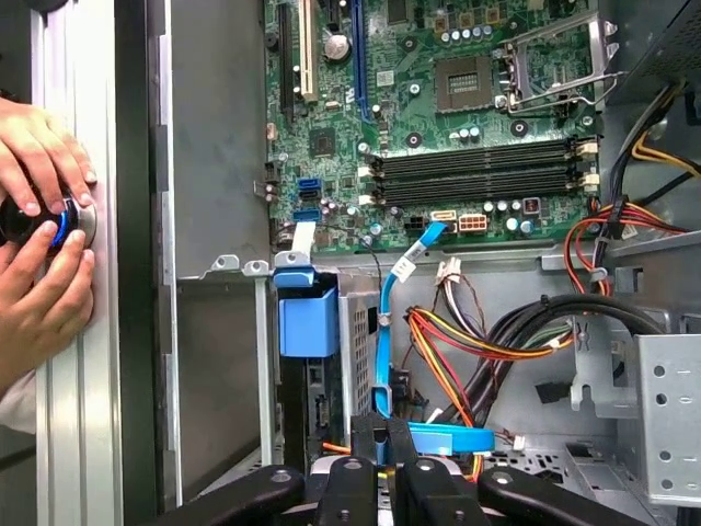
For the log: distance between the spot at pixel 579,421 and the blue button @ 61,219? (Unit: cm) Answer in JSON. -> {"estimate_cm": 45.9}
From where the camera is, is the blue button @ 61,219 the more distant one compared to the spot at pixel 142,201? Answer in JSON. -> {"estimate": true}
Less than 60 cm from the camera: is that where the spot at pixel 397,393 is? Answer in JSON. -> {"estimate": true}
